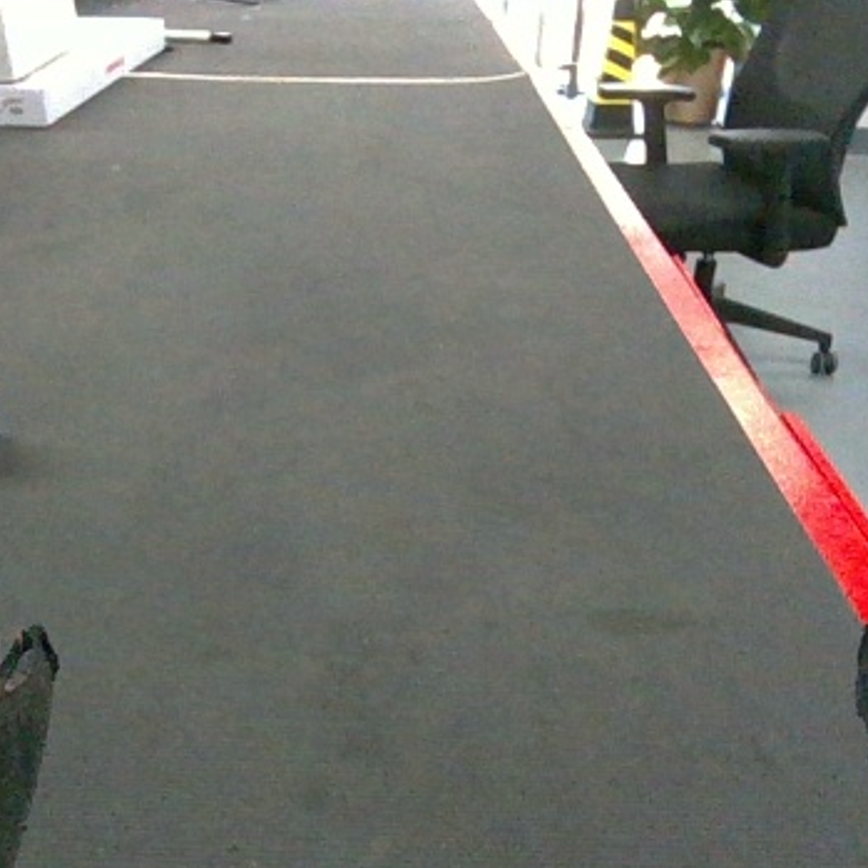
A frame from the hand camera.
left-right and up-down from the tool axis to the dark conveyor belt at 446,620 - right: 2.4 cm, down: 21.4 cm
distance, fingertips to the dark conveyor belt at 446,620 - 33.9 cm
